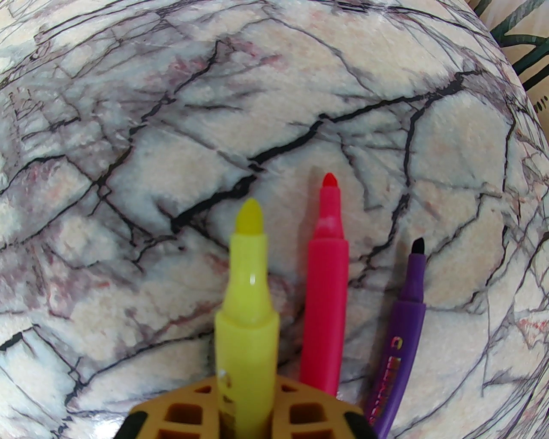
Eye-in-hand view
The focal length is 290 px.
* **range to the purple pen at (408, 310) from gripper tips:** 0.062 m.
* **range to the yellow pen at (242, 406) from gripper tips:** 0.032 m.
